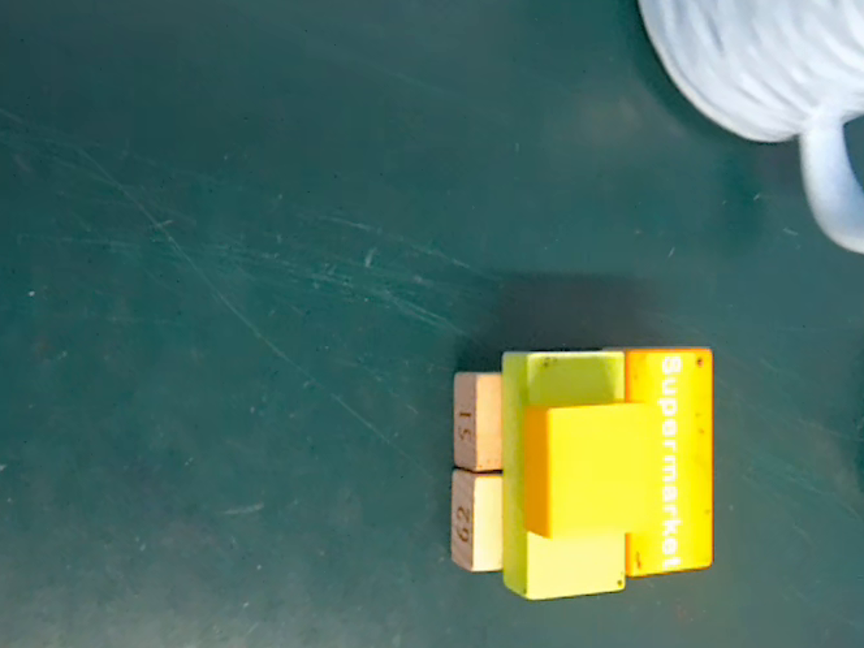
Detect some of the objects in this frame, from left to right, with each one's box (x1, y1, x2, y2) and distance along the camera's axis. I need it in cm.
yellow toy block: [452, 470, 504, 573]; 23.6 cm
wooden number block: [454, 372, 505, 472]; 23.5 cm
yellow toy block: [501, 351, 626, 600]; 22.5 cm
yellow toy block: [522, 402, 662, 541]; 21.5 cm
yellow toy block: [626, 349, 714, 576]; 23.9 cm

